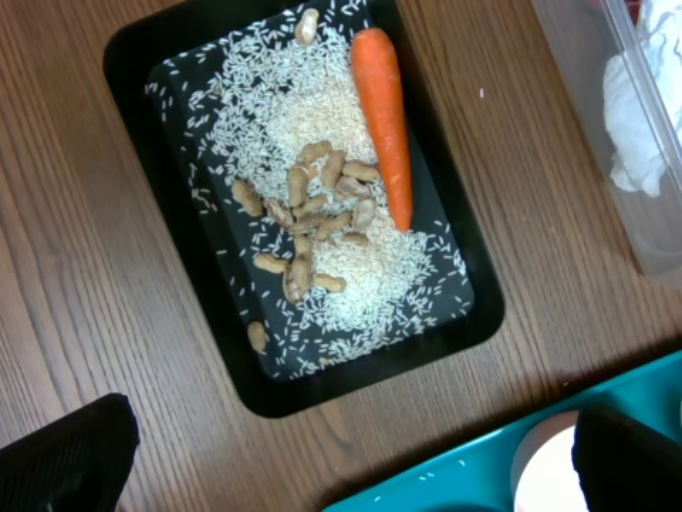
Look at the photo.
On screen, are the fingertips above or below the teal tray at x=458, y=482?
above
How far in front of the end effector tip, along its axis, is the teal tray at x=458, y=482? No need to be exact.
17 cm
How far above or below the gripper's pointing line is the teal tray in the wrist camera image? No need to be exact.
down 23 cm
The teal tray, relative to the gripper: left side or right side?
right
